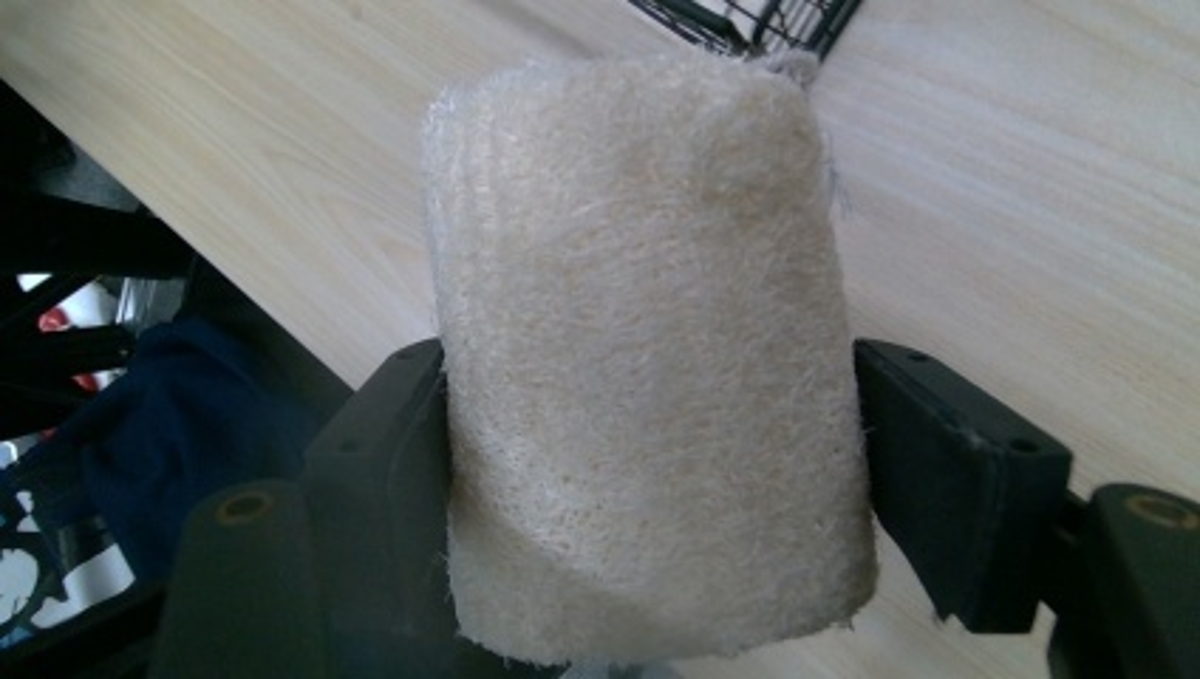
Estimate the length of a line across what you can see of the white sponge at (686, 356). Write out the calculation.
Actual size ≈ 5.4 cm
Edges: (447, 373), (851, 345)
Size in the image = √((851 - 447)² + (373 - 345)²) = 405 px
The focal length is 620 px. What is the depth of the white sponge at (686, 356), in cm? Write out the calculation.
Distance = focal length · actual size / size in the image = 620 · 5.4 / 405 = 8.3 cm
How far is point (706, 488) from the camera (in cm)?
7.7
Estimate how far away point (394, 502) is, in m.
0.068
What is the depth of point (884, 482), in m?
0.086
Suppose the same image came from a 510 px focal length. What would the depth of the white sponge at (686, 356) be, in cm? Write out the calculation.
Distance = focal length · actual size / size in the image = 510 · 5.4 / 405 = 6.8 cm
